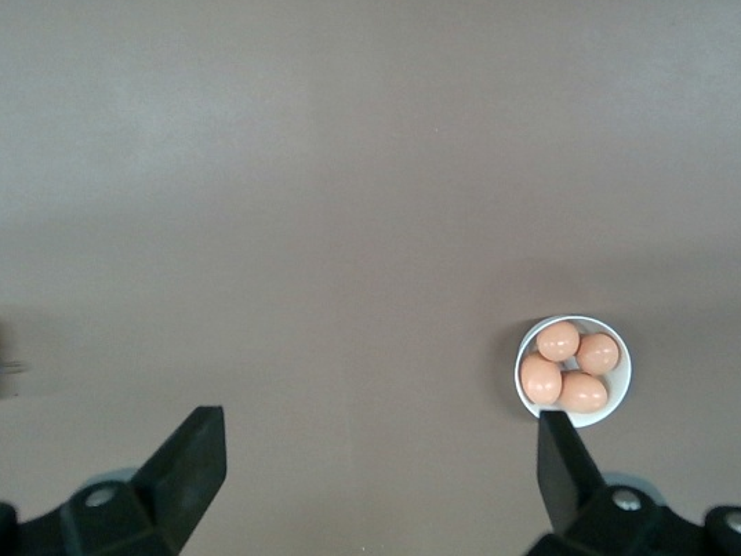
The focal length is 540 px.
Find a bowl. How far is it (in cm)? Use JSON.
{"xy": [616, 380], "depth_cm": 53.9}
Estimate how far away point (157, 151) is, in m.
0.56
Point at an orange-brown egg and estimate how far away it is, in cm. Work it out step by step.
Position in the image: (558, 341)
Edges: (540, 351), (577, 332)
Apparent size = sqrt((577 - 540)^2 + (351 - 332)^2) = 42 px
Real size ≈ 4.2 cm
Depth = focal length * real size / apparent size = 540 * 4.2 / 42 = 54.0 cm
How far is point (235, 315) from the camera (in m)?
0.58
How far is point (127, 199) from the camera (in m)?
0.56
